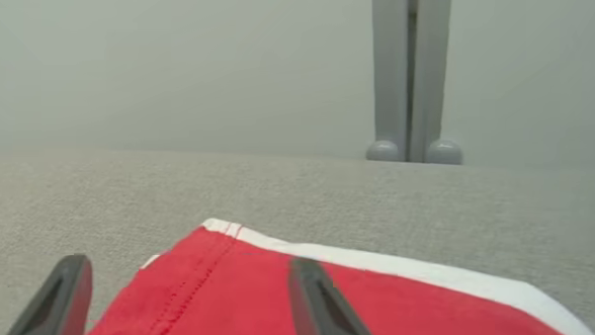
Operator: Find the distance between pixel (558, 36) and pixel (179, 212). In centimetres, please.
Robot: 44.1
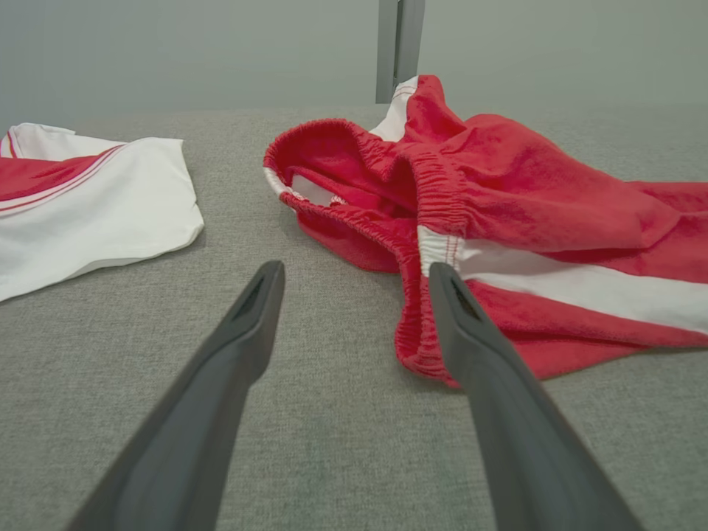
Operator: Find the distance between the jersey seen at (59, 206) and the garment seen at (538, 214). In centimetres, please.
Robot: 27.1
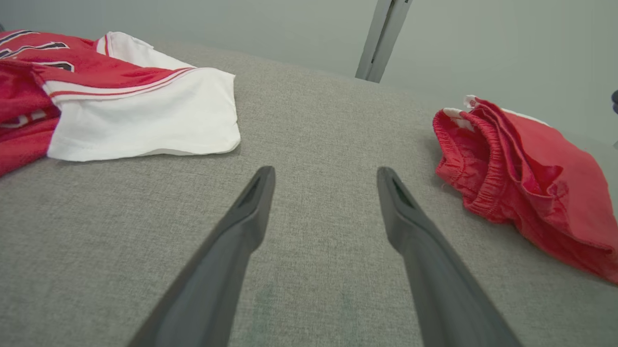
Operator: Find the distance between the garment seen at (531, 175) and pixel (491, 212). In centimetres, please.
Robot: 4.3
